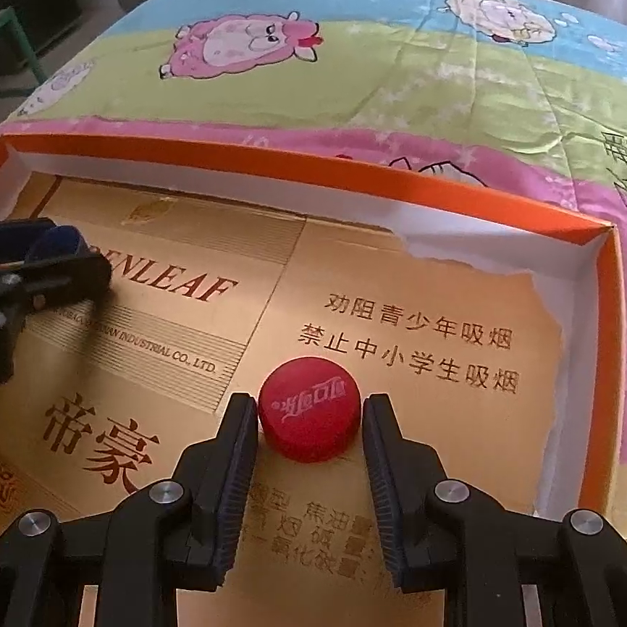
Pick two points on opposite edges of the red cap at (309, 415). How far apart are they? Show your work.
True size ≈ 3.1 cm
Edges: (309, 357), (309, 463)
Size in pixels = 463 - 357 = 106 px
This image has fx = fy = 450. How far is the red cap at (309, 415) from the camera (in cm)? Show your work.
Distance = focal length · true size / size in pixels = 450 · 3.1 / 106 = 13.2 cm
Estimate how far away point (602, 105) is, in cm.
21.2
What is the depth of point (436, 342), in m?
0.14
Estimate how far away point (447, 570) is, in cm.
6.1
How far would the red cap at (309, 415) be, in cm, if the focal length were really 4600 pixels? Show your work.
Distance = focal length · true size / size in pixels = 4600 · 3.1 / 106 = 134.5 cm
